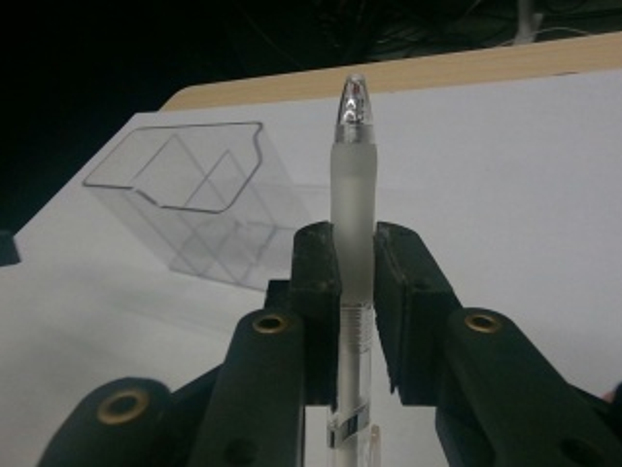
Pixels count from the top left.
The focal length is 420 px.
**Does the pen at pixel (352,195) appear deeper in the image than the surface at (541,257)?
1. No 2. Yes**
1. No

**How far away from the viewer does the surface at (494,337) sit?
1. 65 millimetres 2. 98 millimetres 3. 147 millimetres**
1. 65 millimetres

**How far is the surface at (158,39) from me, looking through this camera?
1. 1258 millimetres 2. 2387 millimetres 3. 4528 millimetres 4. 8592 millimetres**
1. 1258 millimetres

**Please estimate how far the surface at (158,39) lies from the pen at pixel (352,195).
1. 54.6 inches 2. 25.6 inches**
1. 54.6 inches

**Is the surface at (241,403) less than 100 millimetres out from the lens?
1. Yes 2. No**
1. Yes

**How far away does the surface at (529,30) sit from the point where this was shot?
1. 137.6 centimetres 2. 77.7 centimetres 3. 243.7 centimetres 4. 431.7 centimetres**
1. 137.6 centimetres

